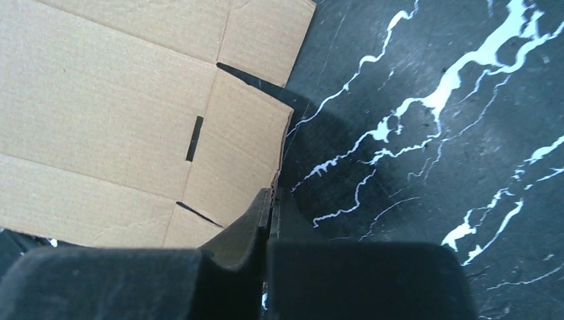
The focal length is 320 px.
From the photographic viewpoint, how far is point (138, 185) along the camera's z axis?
0.203 metres

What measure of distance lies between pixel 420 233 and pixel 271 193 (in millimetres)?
86

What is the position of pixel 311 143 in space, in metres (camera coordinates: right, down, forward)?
(0.016, -0.009, 0.172)

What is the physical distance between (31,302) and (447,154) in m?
0.162

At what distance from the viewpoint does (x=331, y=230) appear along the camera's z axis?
0.178 m

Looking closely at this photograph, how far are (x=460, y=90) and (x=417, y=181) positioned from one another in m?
0.048

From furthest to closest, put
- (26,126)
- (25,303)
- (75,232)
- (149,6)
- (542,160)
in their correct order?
1. (75,232)
2. (26,126)
3. (149,6)
4. (542,160)
5. (25,303)

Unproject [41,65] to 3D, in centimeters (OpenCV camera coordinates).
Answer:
(-13.9, -5.5, 18.4)

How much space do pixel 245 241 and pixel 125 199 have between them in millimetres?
157

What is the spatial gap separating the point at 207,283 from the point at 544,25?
16.8cm

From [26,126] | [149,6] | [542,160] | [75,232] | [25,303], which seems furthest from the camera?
[75,232]

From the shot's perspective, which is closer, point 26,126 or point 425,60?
point 425,60

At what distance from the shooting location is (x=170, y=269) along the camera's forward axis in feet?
0.105

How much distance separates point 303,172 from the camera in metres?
0.176

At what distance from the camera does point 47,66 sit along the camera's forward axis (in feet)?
0.603

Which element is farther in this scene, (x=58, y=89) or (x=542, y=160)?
(x=58, y=89)

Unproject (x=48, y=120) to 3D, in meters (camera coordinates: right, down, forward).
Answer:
(-0.143, -0.024, 0.195)

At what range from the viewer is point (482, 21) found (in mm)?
136

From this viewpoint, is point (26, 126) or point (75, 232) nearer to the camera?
point (26, 126)

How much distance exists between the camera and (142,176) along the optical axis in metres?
0.200

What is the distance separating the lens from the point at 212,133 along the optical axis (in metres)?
0.183

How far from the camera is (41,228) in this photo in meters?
0.230
